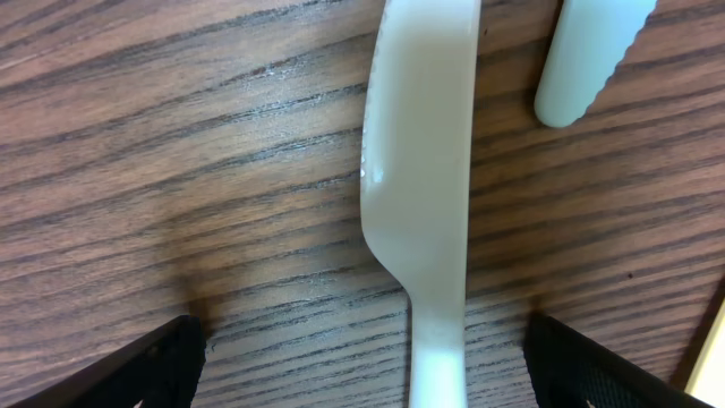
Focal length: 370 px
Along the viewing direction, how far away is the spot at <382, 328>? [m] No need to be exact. Around 0.10 m
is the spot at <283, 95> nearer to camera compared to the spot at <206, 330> Yes
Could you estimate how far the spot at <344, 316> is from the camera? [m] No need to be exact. Around 0.10 m
